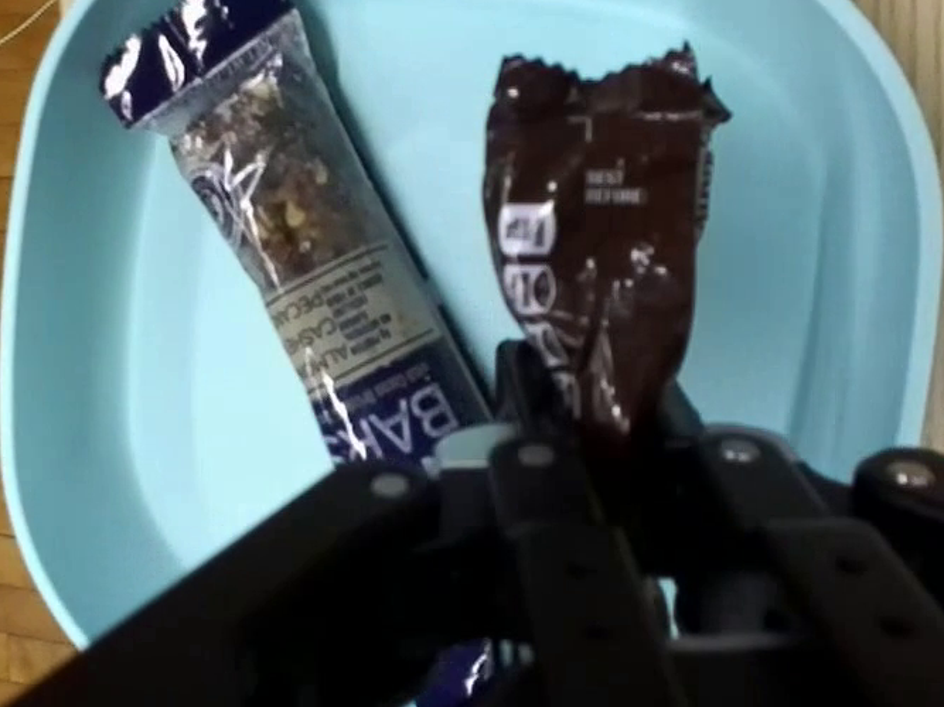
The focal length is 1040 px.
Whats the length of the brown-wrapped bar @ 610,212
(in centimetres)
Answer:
4.4 cm
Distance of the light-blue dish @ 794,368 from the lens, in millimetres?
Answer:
212 mm
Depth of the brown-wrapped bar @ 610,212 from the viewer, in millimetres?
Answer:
133 mm
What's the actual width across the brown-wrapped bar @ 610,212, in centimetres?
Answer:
2.8 cm
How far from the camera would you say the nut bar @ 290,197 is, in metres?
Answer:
0.218 m
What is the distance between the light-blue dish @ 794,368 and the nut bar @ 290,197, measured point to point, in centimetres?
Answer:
11.0 cm
